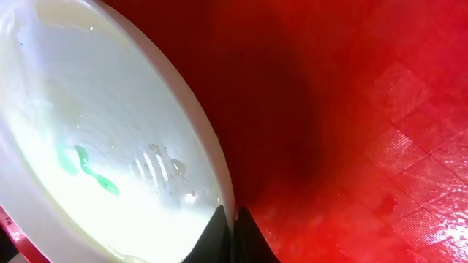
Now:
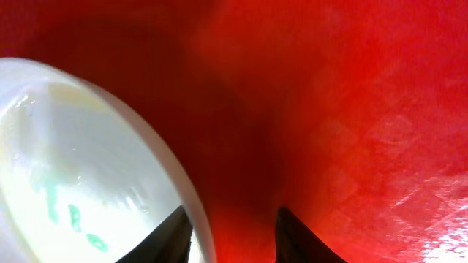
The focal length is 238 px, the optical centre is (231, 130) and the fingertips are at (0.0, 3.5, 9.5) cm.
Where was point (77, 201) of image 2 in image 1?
[84, 143]
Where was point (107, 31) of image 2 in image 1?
out of view
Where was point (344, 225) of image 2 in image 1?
[402, 149]
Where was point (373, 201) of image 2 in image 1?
[452, 113]
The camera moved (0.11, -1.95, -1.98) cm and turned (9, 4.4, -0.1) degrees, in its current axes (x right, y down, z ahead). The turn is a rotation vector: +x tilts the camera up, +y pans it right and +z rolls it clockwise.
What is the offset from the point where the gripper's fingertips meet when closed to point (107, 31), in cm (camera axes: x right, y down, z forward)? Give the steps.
Same point in image 1: out of view, so can't triangulate
Depth ≈ 10.6 cm
Right of the camera = (x − centre x) × depth / focal length = (107 − 231) × 10.6 / 238 = -5.5 cm
Down from the camera = (y − centre y) × depth / focal length = (31 − 130) × 10.6 / 238 = -4.4 cm
From the fingertips = (right, down, depth) − fingertips = (-5.5, -4.4, 10.6) − (0.0, 3.5, 9.5) = (-5.5, -7.9, 1.1) cm
Would the fingertips close on that exact spot? no
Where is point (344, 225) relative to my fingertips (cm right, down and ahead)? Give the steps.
Same point in image 1: (402, 149)
Lens distortion: small
Without the rotation = (402, 149) rotated by (-9, -4.4, 0.1) degrees = (379, 186)
Parallax in y = 186 − 225 = -39 px
Pixels from centre = 186 − 130 = 56 px
Depth = (focal length × move down − pixels from centre × move ahead) / parallax = (238 × (-1.95) − 56 × (-1.98)) / (-39) = (-464.1 − (-110.88)) / (-39) = -353.22 / (-39) = 9.1 cm
Right of the camera = (x − centre x) × depth / focal length = (344 − 231) × 9.1 / 238 = 4.3 cm
Down from the camera = (y − centre y) × depth / focal length = (225 − 130) × 9.1 / 238 = 3.6 cm
From the fingertips = (right, down, depth) − fingertips = (4.3, 3.6, 9.1) − (0.0, 3.5, 9.5) = (4.3, 0.1, -0.4) cm
Would the fingertips close on that exact spot? maybe
